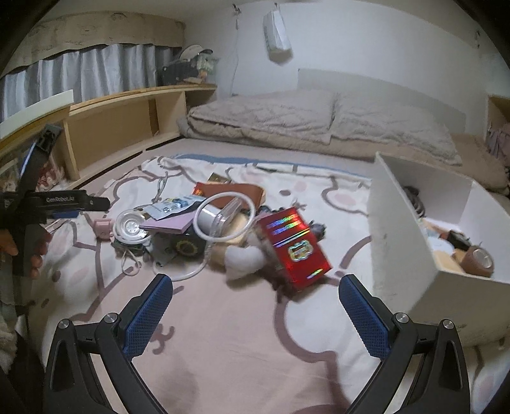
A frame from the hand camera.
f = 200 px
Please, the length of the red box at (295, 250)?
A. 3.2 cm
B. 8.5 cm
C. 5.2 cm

B. 8.5 cm

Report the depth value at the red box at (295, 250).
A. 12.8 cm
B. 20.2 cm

B. 20.2 cm

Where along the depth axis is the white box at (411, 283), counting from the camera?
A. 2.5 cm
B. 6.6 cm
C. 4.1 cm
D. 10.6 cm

D. 10.6 cm

